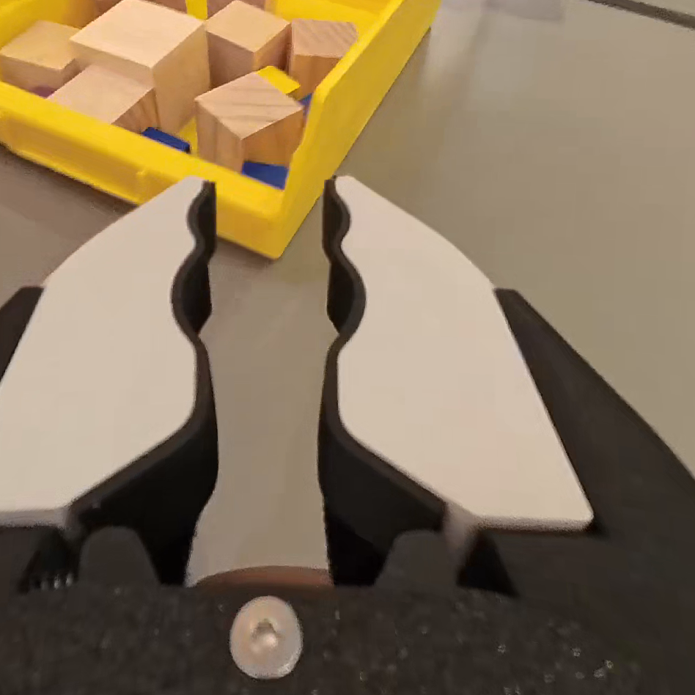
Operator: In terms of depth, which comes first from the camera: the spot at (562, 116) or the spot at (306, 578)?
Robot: spot at (306, 578)
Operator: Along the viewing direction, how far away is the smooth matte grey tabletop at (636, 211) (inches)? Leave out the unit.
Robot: 13.0
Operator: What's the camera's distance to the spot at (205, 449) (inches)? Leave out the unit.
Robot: 3.0
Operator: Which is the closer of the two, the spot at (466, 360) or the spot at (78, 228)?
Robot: spot at (466, 360)
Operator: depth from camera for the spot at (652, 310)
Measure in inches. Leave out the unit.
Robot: 11.5
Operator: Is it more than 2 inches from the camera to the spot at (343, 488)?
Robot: yep
